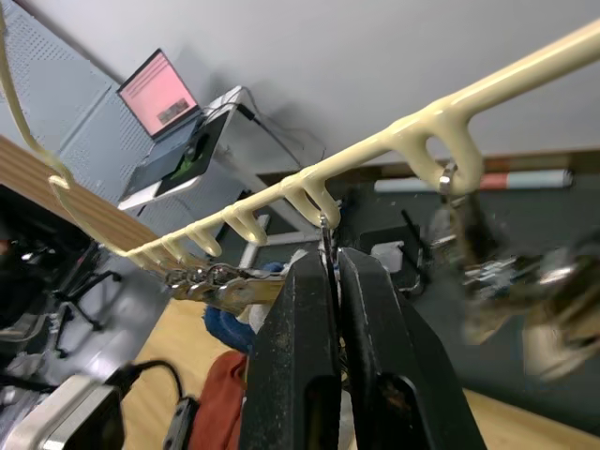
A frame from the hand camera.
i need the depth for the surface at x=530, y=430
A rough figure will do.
28 centimeters.
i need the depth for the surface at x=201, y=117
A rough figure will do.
111 centimeters.
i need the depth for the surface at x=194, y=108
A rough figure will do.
112 centimeters.
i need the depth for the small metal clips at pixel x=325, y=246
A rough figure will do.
10 centimeters.
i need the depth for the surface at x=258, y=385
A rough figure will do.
6 centimeters.
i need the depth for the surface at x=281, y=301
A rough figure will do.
8 centimeters.
